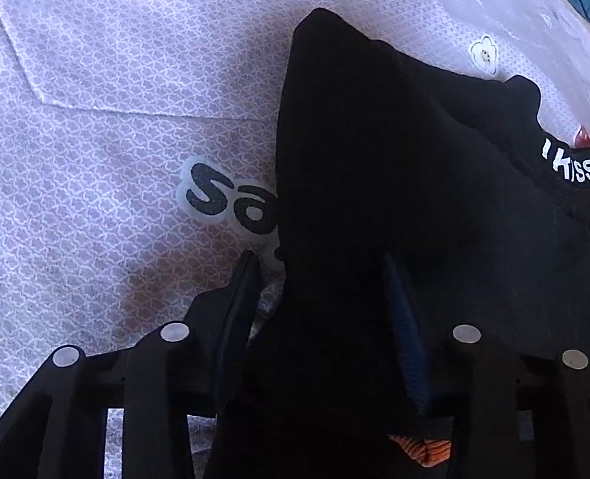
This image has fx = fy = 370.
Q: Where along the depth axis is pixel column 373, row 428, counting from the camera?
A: The camera is 10.6 centimeters from pixel column 373, row 428.
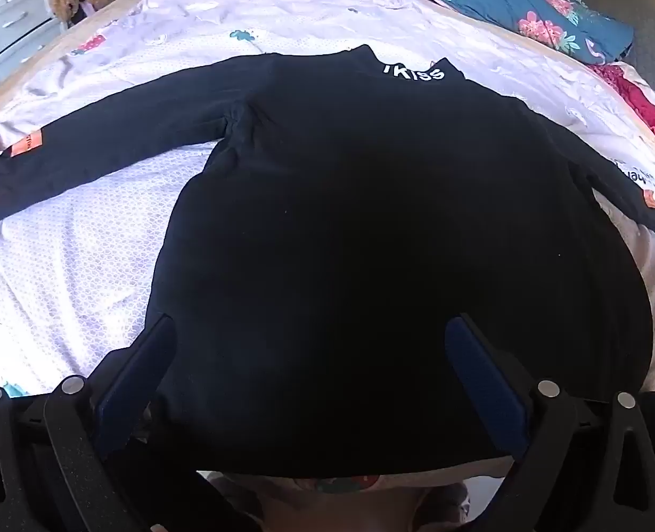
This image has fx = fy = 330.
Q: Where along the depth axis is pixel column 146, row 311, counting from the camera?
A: The camera is 16.3 centimeters from pixel column 146, row 311.
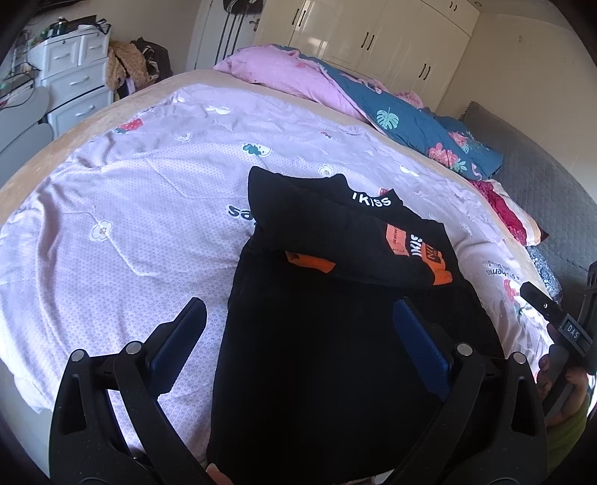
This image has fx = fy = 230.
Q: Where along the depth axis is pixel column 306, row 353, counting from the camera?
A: The camera is 18.1 centimeters from pixel column 306, row 353.
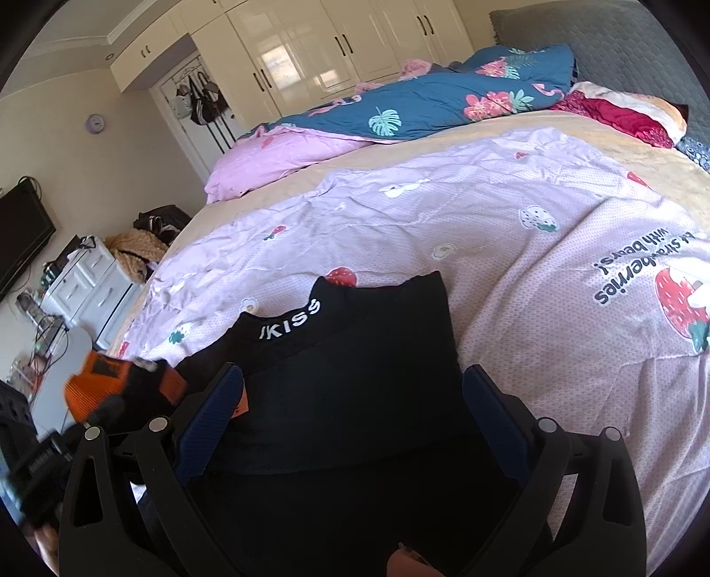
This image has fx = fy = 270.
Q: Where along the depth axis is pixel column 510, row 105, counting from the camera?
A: The camera is 66.7 centimeters from pixel column 510, row 105.
